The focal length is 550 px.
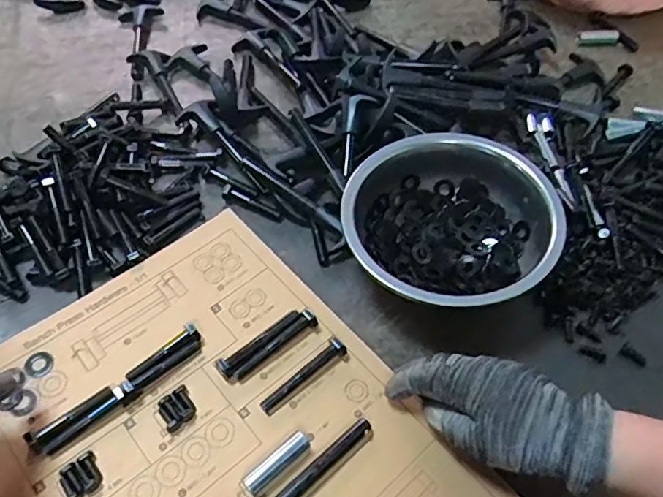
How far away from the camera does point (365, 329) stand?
45.7 cm

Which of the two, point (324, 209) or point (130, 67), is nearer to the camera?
point (324, 209)

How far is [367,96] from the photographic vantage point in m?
0.552

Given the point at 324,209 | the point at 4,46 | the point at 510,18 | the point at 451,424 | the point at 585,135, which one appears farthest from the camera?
the point at 510,18

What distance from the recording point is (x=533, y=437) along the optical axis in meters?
0.326

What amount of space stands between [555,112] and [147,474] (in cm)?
53.1

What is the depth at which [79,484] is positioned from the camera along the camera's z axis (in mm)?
361

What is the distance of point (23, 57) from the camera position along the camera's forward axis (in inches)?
26.14

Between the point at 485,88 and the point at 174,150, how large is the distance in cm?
33.5

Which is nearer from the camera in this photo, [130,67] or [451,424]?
[451,424]

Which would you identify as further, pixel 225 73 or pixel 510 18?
pixel 510 18

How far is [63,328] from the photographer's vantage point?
0.431 meters

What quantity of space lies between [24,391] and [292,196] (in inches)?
10.55

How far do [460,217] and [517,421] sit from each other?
22.8 centimetres

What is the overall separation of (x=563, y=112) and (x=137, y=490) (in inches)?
21.45

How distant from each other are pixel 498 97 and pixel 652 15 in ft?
1.147

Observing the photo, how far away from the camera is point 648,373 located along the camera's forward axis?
0.442 m

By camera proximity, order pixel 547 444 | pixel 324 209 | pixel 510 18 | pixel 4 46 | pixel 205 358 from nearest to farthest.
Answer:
pixel 547 444 < pixel 205 358 < pixel 324 209 < pixel 4 46 < pixel 510 18

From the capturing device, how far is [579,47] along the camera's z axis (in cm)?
71.0

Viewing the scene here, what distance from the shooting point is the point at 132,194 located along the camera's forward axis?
0.505 m

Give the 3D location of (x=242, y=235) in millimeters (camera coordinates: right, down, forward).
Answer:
(-80, -12, 493)

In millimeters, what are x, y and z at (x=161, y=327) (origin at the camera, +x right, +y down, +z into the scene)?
(-135, 63, 435)

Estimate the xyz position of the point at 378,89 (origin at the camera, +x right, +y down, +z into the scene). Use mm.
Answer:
(50, -170, 583)
